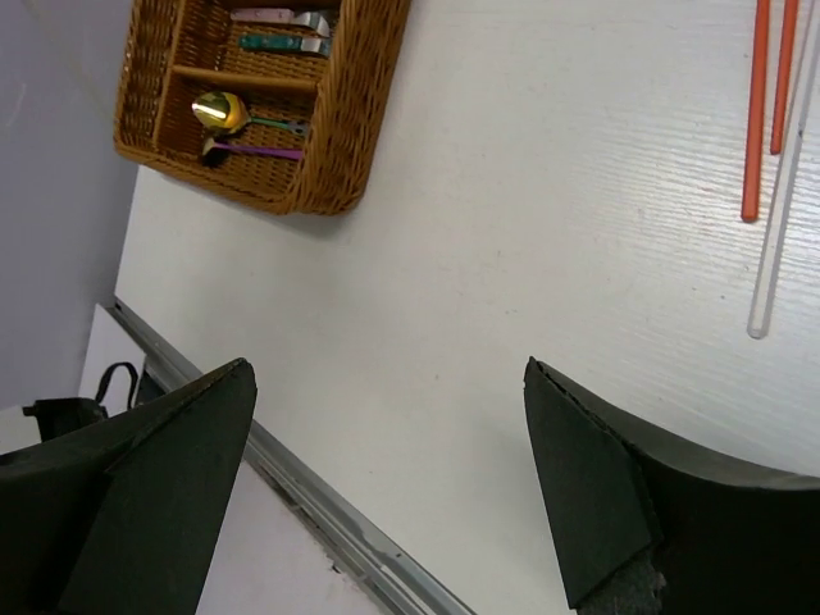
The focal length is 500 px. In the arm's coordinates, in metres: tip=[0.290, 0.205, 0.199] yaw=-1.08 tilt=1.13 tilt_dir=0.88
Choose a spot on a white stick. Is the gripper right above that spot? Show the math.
White stick: pixel (773, 268)
Going straight down, the gripper lands at: (600, 370)
Gap right in the picture: about 0.085 m
Gap up in the picture: about 0.050 m
Picture right, in the arm's axes = (cos(yaw), sin(yaw)) = (cos(-1.08), sin(-1.08)) = (0.471, -0.882)
Picture up, in the arm's axes = (-sin(yaw), cos(yaw)) = (0.882, 0.471)
Move = gap right * picture right + gap up * picture up = 0.085 * (0.471, -0.882) + 0.050 * (0.882, 0.471) = (0.084, -0.051) m
New position = tip + move = (0.290, 0.205) + (0.084, -0.051) = (0.374, 0.154) m
Distance to move = sqrt(0.084^2 + (-0.051)^2) = 0.098 m
Lined up (within 0.02 m)? 0.098 >= 0.02, so no
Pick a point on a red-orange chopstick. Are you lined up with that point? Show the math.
Red-orange chopstick: pixel (775, 140)
Going straight down, the gripper lands at: (600, 370)
Gap right in the picture: about 0.090 m
Gap up in the picture: about 0.112 m
Picture right, in the arm's axes = (cos(yaw), sin(yaw)) = (cos(-1.08), sin(-1.08)) = (0.471, -0.882)
Picture up, in the arm's axes = (-sin(yaw), cos(yaw)) = (0.882, 0.471)
Move = gap right * picture right + gap up * picture up = 0.090 * (0.471, -0.882) + 0.112 * (0.882, 0.471) = (0.141, -0.027) m
New position = tip + move = (0.290, 0.205) + (0.141, -0.027) = (0.431, 0.178) m
Distance to move = sqrt(0.141^2 + (-0.027)^2) = 0.144 m
Lined up (within 0.02 m)? 0.144 >= 0.02, so no
